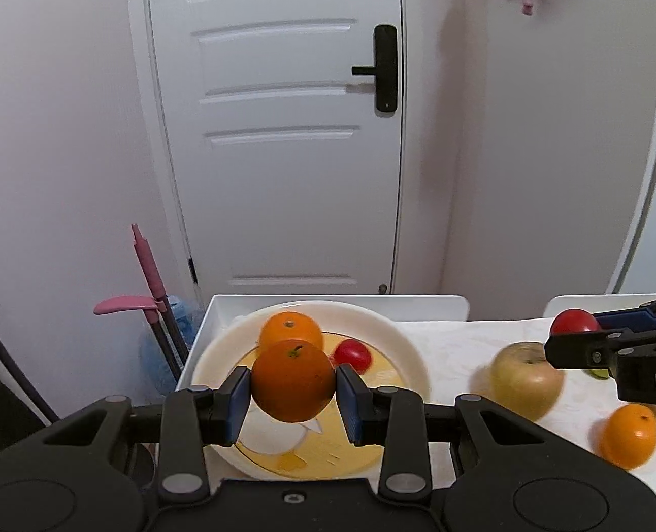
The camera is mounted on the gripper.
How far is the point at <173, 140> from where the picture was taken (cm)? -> 114cm
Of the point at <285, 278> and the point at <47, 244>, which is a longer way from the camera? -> the point at <285, 278>
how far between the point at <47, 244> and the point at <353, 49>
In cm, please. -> 97cm
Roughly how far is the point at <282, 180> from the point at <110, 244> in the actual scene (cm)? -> 58cm
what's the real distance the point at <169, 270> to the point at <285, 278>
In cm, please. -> 44cm
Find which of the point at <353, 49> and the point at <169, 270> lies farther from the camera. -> the point at <169, 270>
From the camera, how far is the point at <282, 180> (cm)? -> 123cm
